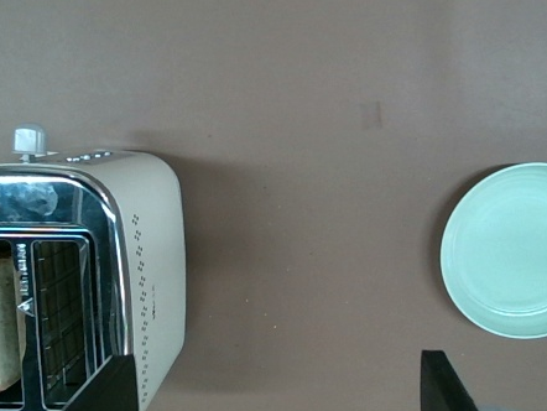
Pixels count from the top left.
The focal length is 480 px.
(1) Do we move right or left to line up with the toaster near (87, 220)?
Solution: Left, no doubt.
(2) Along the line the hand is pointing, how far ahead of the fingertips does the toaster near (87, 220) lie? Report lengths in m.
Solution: 0.192 m.
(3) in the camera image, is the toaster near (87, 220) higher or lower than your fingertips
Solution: The toaster near (87, 220) is higher in the camera image.
